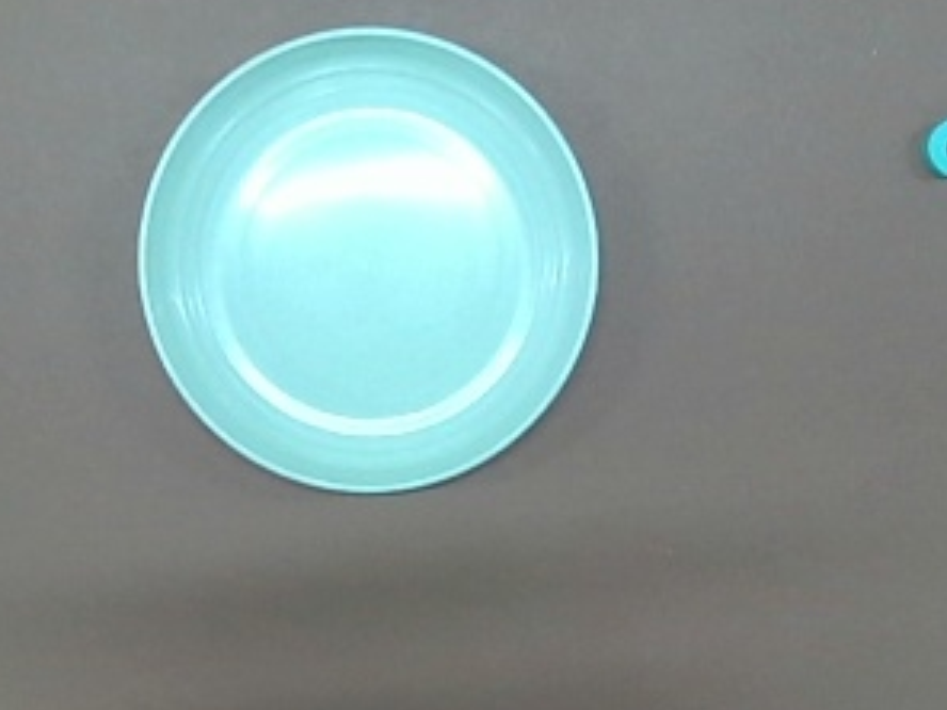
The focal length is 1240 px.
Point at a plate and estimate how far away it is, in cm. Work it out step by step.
Pixel: (369, 241)
Opposite edges: (367, 30), (367, 490)
Apparent span = 490 - 30 = 460 px
Actual span ~ 19.7 cm
Distance = focal length * actual span / apparent span = 1240 * 19.7 / 460 = 53.1 cm
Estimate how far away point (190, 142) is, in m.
0.527
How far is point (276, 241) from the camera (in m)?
0.548
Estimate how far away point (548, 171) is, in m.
0.532
